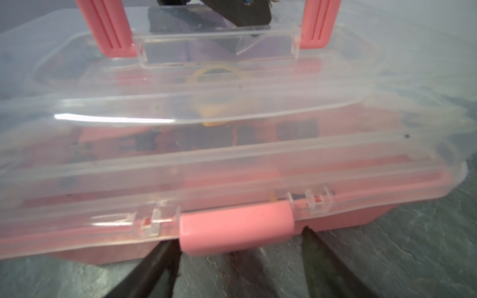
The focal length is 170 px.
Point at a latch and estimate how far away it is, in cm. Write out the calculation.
Location: (232, 222)
Opposite edges: (179, 236), (294, 221)
Size in pixels = sqrt((294 - 179)^2 + (236 - 221)^2) = 116 px
Real size ≈ 4.9 cm
Depth = focal length * real size / size in pixels = 170 * 4.9 / 116 = 7.2 cm
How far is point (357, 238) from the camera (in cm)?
13.8
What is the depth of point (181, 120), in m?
0.077
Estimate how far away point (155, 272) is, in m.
0.070
